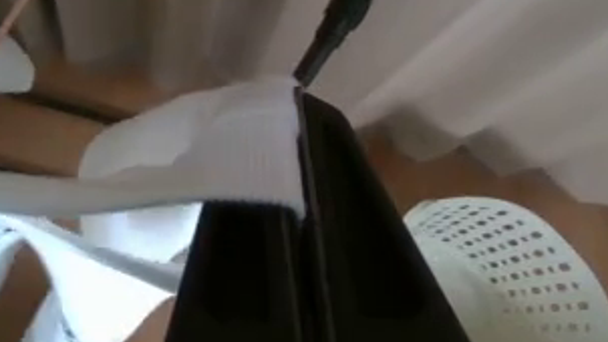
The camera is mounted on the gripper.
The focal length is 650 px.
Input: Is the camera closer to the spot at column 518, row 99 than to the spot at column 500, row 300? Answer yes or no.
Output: yes
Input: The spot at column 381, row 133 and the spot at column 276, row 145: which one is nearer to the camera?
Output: the spot at column 276, row 145
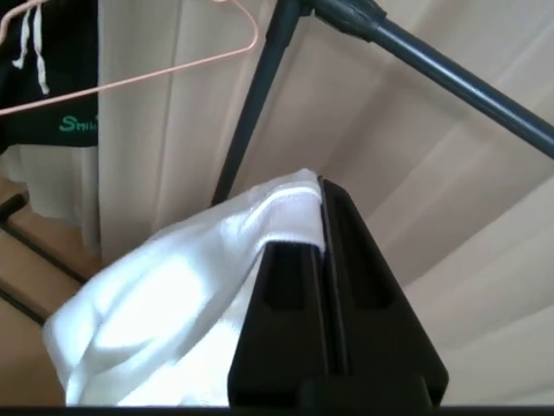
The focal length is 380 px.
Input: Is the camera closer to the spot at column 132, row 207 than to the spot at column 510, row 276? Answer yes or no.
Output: no
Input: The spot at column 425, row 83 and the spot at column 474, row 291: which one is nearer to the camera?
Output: the spot at column 425, row 83
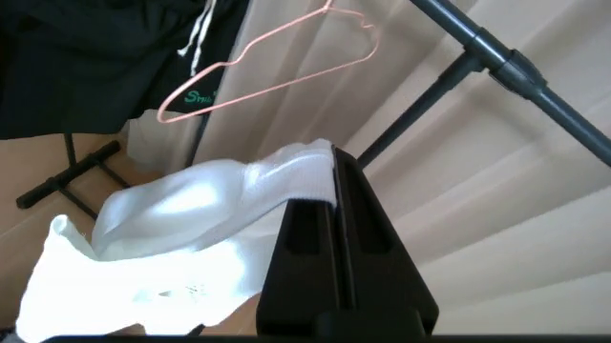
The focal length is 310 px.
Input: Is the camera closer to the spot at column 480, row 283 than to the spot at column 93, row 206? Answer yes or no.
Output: yes
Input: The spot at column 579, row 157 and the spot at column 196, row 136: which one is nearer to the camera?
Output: the spot at column 579, row 157
